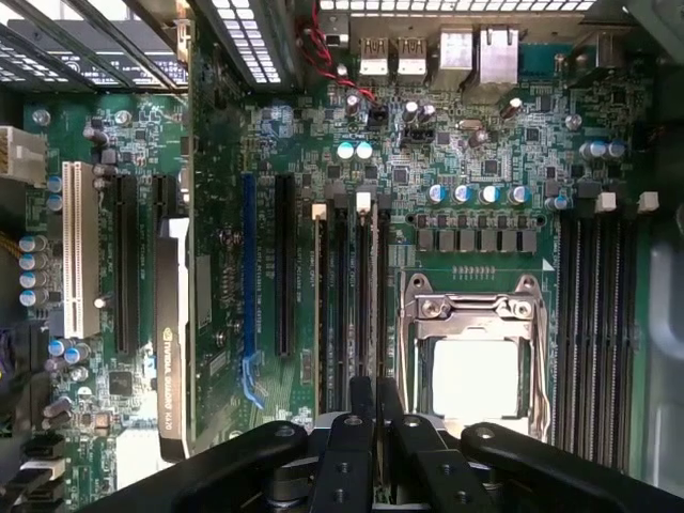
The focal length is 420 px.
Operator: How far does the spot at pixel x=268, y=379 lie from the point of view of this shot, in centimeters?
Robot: 21.8 centimeters.
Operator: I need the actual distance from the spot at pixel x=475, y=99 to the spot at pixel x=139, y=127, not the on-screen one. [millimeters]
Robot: 170 millimeters.
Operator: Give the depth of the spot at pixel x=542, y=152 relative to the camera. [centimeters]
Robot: 21.2 centimeters.
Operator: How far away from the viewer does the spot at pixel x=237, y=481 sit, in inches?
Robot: 3.4 inches.
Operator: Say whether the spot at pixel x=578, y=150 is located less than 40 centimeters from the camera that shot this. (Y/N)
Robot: Y.
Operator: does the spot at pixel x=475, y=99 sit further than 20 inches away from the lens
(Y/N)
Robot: N.
